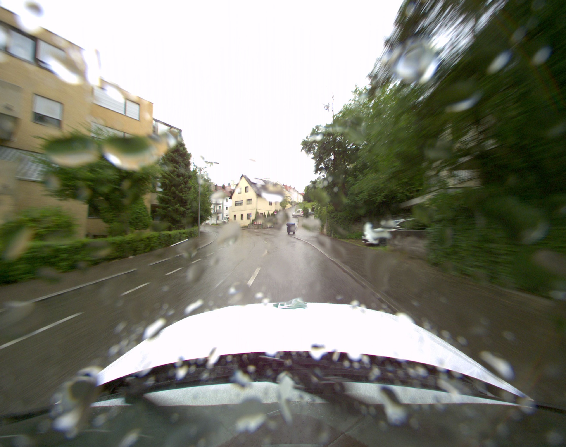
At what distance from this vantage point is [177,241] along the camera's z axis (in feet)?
50.4

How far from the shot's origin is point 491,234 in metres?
4.55

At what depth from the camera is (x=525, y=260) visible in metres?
3.94

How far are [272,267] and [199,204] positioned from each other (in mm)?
21239

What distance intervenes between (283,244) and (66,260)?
10674 mm

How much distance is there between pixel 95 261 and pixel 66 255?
144 centimetres

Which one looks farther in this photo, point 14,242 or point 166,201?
point 166,201

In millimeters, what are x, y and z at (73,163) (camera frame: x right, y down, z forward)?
(-8438, -2275, 8360)

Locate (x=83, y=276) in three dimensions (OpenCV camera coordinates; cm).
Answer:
(-613, 161, 637)

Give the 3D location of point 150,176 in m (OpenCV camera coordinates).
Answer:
(-6.49, -2.17, 10.04)

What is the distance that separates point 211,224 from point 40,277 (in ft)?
169

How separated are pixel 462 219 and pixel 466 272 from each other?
146 centimetres

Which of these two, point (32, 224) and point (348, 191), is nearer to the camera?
point (32, 224)

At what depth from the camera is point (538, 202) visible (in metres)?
4.03

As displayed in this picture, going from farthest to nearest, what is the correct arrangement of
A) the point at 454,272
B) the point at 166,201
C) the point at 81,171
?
the point at 166,201 → the point at 81,171 → the point at 454,272

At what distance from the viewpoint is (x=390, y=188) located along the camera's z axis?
14753mm

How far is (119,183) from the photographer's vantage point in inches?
375

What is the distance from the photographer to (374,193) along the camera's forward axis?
15.3m

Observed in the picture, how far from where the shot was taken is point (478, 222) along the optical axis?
16.2 feet

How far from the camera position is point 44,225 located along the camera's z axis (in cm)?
724

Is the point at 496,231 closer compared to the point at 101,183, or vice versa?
the point at 496,231

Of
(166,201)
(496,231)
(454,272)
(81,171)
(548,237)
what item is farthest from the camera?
(166,201)

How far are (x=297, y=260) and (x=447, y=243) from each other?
196 inches
